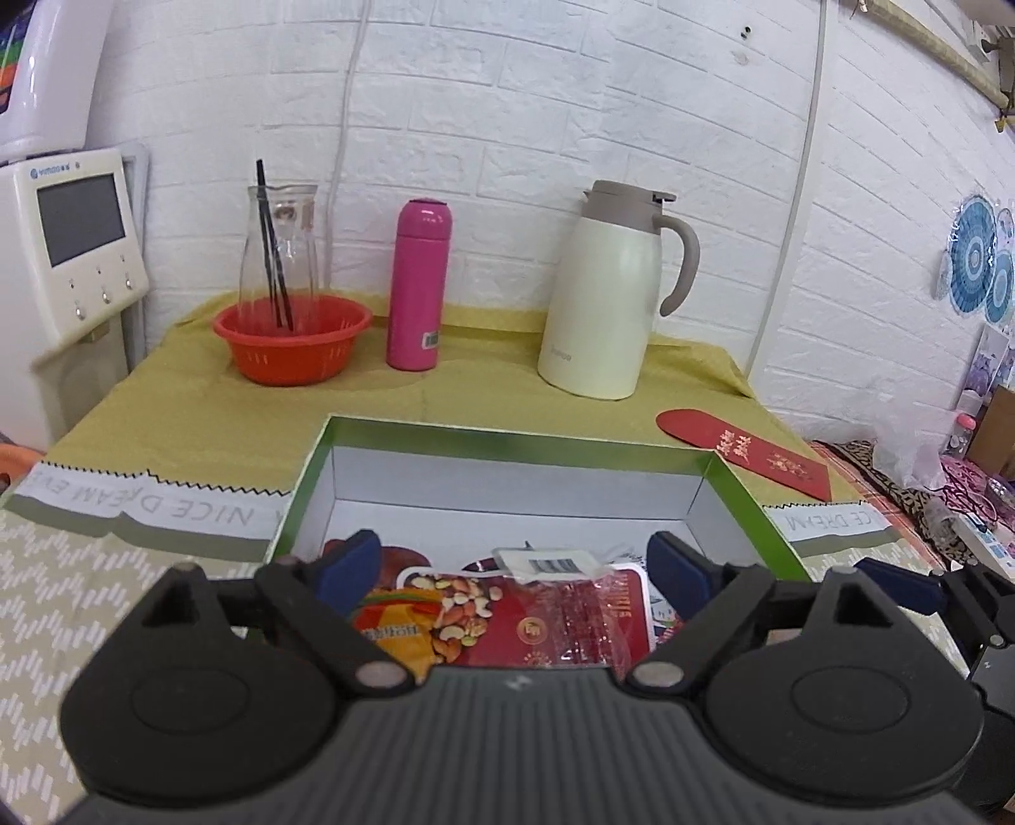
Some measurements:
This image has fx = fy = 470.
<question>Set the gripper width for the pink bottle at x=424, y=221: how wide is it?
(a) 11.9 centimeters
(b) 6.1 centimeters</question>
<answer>(b) 6.1 centimeters</answer>
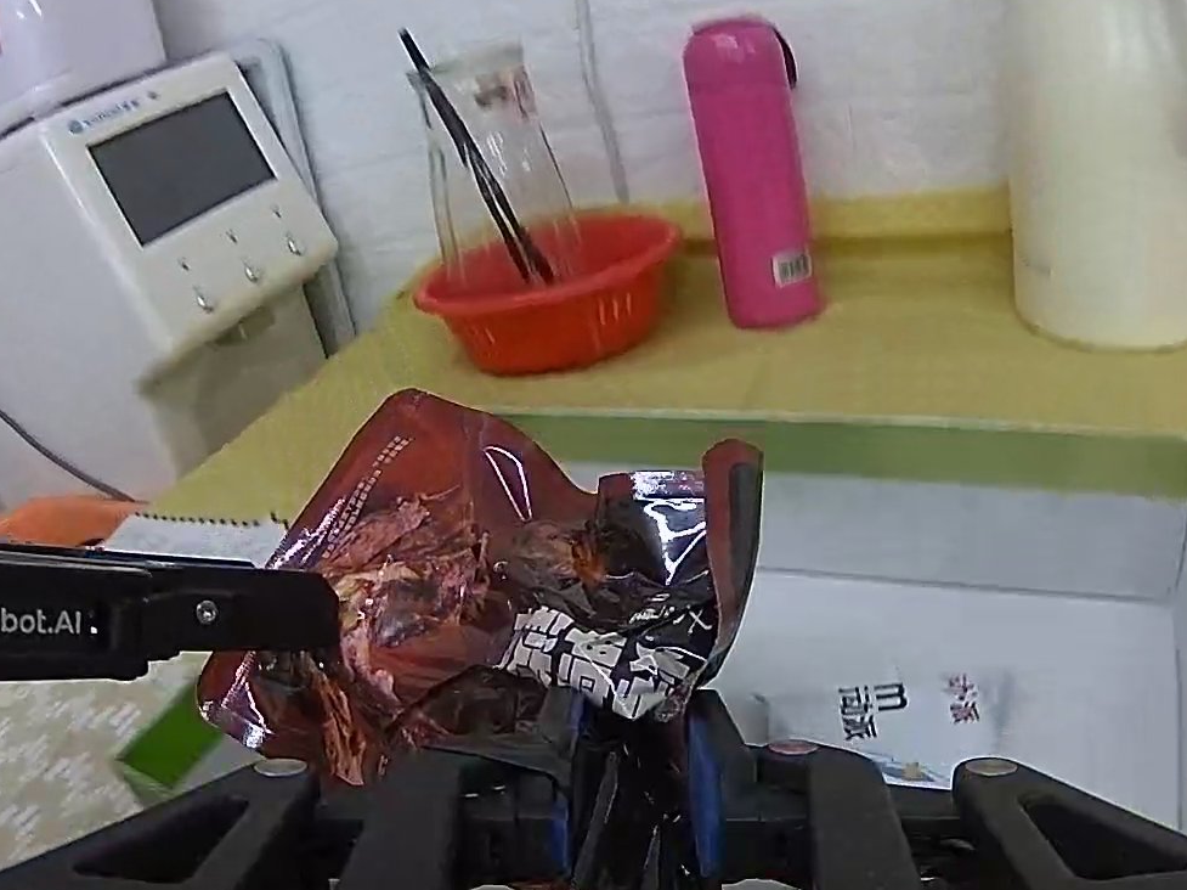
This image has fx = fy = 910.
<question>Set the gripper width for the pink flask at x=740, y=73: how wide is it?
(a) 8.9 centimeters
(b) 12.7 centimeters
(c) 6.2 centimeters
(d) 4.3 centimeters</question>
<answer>(c) 6.2 centimeters</answer>
